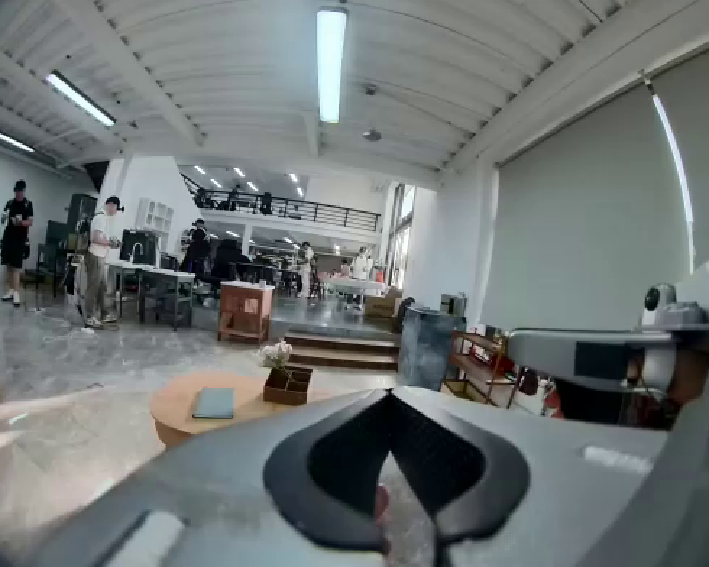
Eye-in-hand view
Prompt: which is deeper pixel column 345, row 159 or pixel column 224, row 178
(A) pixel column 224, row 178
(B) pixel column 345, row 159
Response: A

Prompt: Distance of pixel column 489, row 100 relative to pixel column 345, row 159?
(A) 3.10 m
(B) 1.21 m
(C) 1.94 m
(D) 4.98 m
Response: C

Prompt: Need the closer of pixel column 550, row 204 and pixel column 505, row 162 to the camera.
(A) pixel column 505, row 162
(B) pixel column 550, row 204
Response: B

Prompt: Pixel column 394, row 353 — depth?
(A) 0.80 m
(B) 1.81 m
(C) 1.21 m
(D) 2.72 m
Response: D

